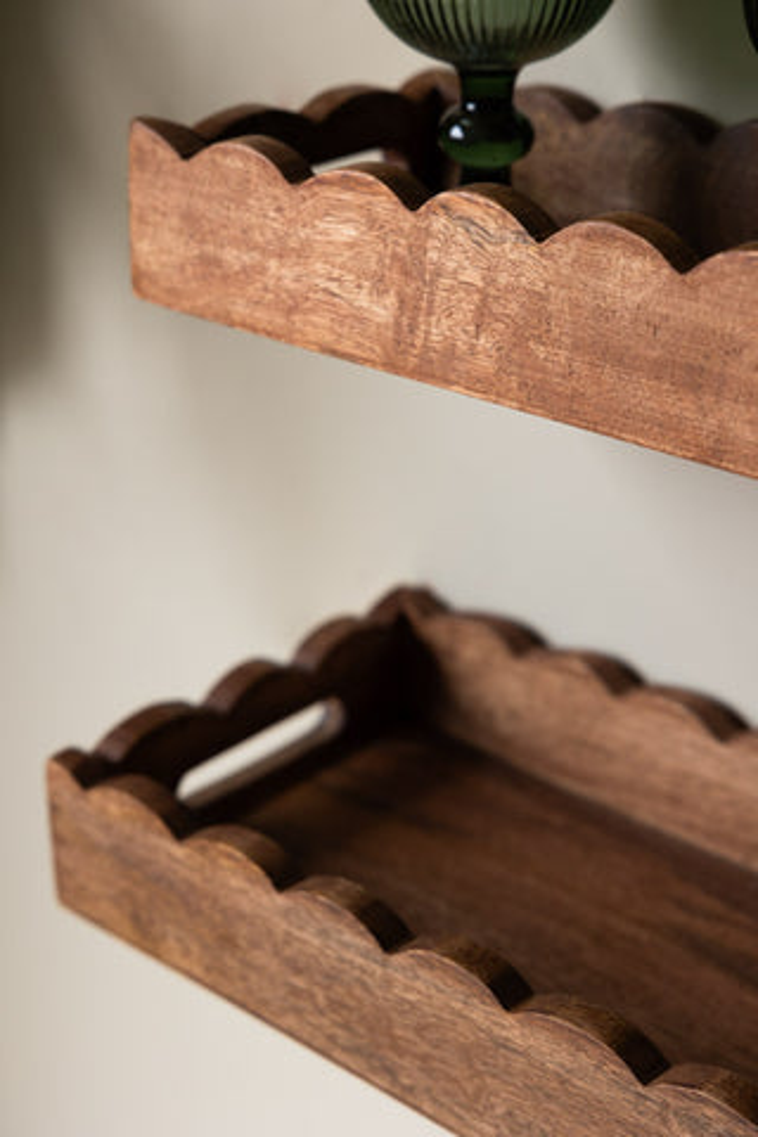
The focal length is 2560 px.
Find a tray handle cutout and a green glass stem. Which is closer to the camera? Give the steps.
Tray handle cutout: at (261, 754), depth ≈ 114.4 cm
Green glass stem: at (486, 126), depth ≈ 86.6 cm
Compare the depths: 86.6 < 114.4
Answer: green glass stem
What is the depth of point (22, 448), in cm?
121.2
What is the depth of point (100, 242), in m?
1.12
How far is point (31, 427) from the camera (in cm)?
120.3
